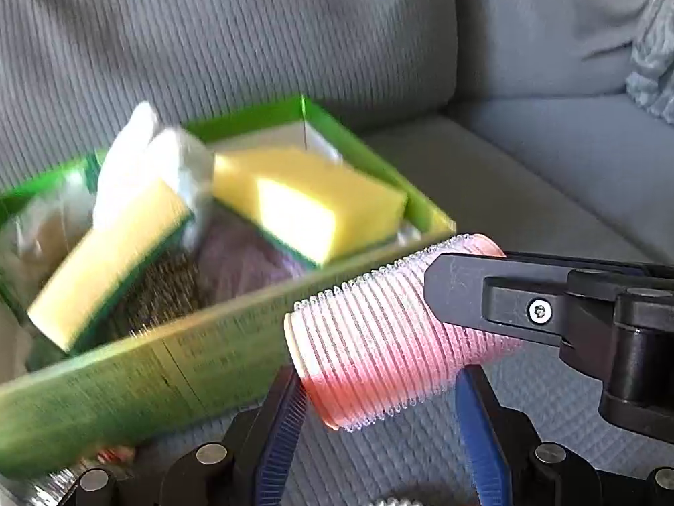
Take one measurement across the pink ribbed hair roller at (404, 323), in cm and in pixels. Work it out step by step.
Physical size: about 4.1 cm
Edge pixels: (381, 268), (434, 393)
Size in pixels = sqrt((434 - 381)^2 + (393 - 268)^2) = 136 px
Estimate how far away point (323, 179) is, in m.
0.21
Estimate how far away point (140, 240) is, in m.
0.15
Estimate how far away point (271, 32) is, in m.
0.27
